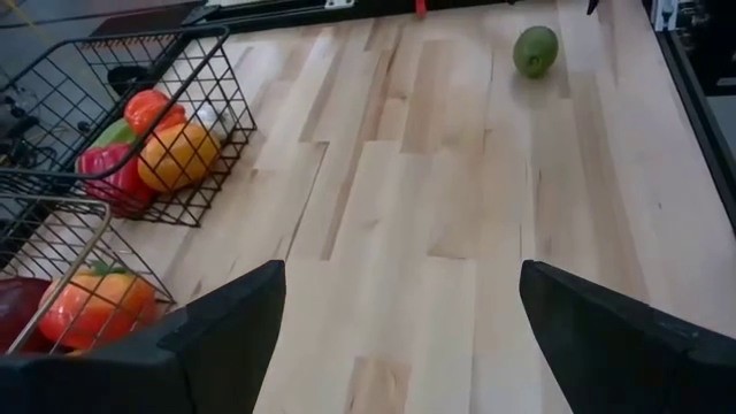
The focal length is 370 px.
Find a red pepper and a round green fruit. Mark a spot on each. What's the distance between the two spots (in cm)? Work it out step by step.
Red pepper: at (121, 189), depth ≈ 40.7 cm
Round green fruit: at (537, 46), depth ≈ 40.5 cm
Difference in the image plane ≈ 48.3 cm
Depth difference = 40.7 - 40.5 = 0.2 cm
Distance = sqrt(difference in the image plane^2 + depth difference^2) = sqrt(48.3^2 + 0.2^2) = 48.3 cm
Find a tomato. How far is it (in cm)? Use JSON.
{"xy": [123, 292], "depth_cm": 30.3}
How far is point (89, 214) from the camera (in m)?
0.46
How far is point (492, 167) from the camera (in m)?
0.37
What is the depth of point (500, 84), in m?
0.43
